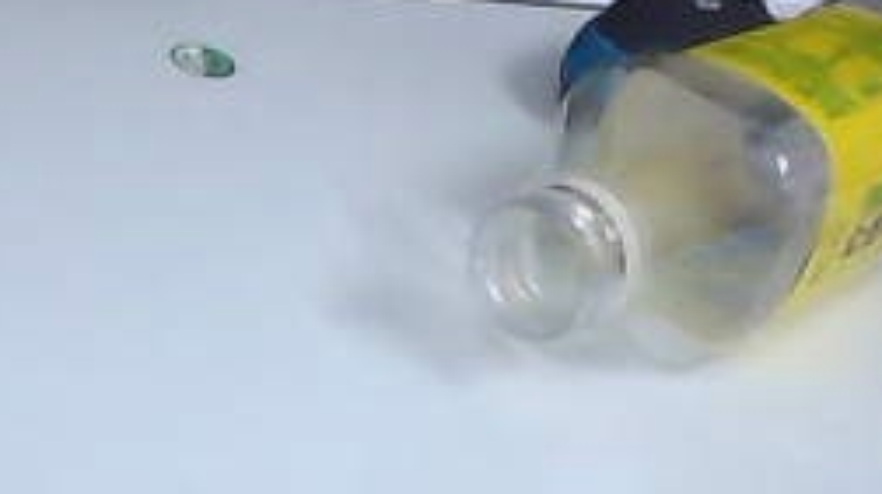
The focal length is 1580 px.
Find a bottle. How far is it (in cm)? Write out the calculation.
Location: (747, 169)
Edges: (697, 49), (770, 316)
Span in the image = √((770 − 697)² + (316 − 49)²) = 277 px
Actual span ≈ 5.9 cm
Depth = focal length × actual span ÷ span in the image = 1580 × 5.9 ÷ 277 = 33.7 cm
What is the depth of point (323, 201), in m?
0.379
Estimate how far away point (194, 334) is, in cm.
32.0
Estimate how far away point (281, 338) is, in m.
0.326
